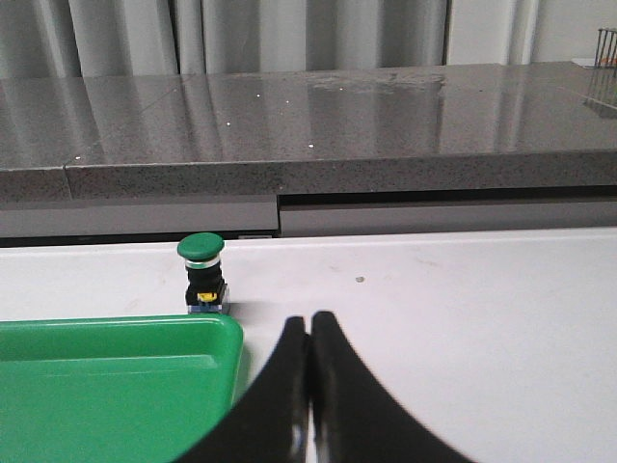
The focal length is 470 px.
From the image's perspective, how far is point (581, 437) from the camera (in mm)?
308

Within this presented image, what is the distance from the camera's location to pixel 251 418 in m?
0.072

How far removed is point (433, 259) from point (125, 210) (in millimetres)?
352

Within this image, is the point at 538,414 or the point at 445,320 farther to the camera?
the point at 445,320

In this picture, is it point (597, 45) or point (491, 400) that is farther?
point (597, 45)

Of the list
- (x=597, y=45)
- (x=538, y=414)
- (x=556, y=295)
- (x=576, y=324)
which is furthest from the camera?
(x=597, y=45)

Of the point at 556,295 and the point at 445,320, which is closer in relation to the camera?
the point at 445,320

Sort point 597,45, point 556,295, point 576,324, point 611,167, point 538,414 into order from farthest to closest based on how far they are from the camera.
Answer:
1. point 597,45
2. point 611,167
3. point 556,295
4. point 576,324
5. point 538,414

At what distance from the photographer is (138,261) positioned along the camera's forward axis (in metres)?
0.527

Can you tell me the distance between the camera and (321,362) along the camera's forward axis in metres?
0.089

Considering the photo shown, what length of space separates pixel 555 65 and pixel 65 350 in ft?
3.449

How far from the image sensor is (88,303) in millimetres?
460

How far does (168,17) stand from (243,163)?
0.681 metres

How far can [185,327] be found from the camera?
1.255 feet

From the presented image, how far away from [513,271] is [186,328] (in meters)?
0.324

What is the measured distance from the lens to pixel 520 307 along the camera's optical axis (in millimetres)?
432

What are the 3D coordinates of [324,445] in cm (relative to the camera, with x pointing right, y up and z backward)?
(0.3, -3.6, -7.6)

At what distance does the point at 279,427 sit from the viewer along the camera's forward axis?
69mm

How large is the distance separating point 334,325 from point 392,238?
0.457m

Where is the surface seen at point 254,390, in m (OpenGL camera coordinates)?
(-0.008, -0.029, -0.080)

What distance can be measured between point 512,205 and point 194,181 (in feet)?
1.189

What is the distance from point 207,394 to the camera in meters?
0.350

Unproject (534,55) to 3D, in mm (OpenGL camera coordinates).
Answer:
(506, 364, -1058)
